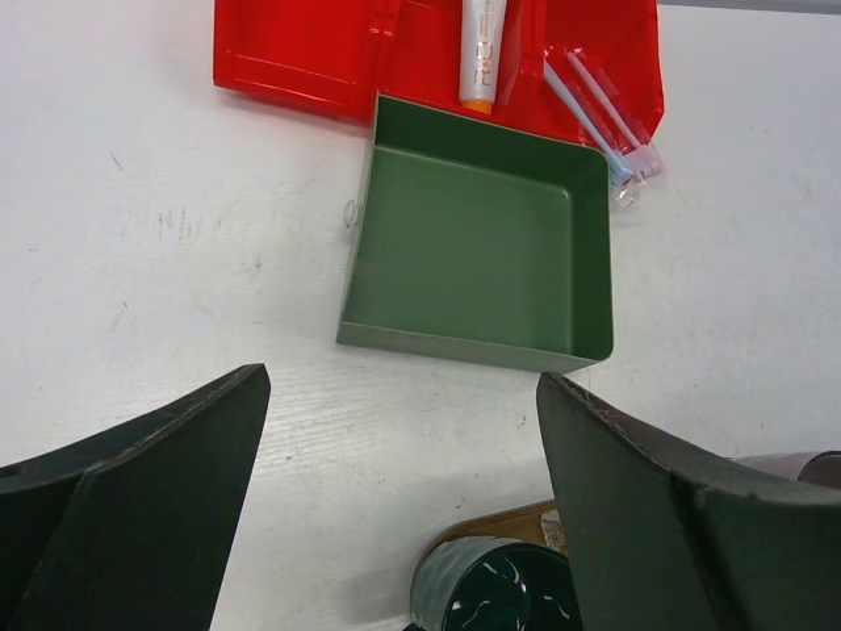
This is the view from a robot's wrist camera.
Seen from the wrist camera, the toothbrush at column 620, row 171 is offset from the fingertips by 16.7 centimetres right.
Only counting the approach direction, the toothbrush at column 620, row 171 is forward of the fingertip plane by 28.2 centimetres.
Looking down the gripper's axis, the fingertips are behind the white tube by 36.3 centimetres.
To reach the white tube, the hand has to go right.
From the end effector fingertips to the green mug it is 21.5 centimetres.
